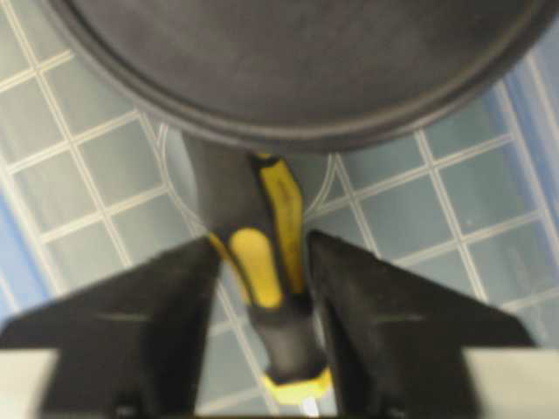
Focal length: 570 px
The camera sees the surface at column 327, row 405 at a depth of 7 in.
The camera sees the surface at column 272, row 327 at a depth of 6 in.
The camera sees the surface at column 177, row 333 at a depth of 4 in.
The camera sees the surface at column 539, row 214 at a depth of 6 in.
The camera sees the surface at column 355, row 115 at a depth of 3 in.
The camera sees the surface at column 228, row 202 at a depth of 5 in.
